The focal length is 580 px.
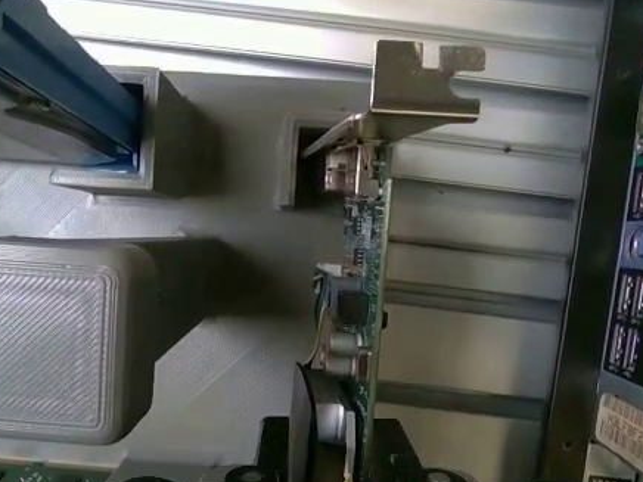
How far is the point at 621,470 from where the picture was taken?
19.5 centimetres

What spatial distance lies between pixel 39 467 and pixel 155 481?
144mm

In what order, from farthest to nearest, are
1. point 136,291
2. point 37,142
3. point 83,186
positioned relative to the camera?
point 83,186 > point 37,142 > point 136,291

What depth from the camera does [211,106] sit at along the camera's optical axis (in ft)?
0.714

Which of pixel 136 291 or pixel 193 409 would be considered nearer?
pixel 136 291

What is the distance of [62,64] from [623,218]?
7.33 inches

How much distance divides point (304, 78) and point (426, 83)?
127 millimetres

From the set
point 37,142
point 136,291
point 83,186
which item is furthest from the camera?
point 83,186

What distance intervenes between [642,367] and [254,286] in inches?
5.24

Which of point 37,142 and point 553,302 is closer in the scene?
point 37,142

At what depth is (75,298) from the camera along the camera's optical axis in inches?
3.02

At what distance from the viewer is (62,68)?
0.124m

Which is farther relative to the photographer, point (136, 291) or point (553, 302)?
point (553, 302)

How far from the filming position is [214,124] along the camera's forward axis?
218 millimetres

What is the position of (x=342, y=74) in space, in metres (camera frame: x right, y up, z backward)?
(0.008, 0.063, -0.225)

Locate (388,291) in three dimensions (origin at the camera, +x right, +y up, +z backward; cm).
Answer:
(2.6, -2.0, -22.8)

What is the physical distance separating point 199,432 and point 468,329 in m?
0.111

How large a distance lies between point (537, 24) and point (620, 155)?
2.34 inches

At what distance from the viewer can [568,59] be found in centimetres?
22.8

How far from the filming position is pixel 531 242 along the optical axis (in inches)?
8.99

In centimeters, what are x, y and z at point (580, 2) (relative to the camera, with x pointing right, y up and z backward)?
(9.7, 9.0, -22.8)

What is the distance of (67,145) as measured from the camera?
163 millimetres

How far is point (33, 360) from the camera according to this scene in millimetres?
76
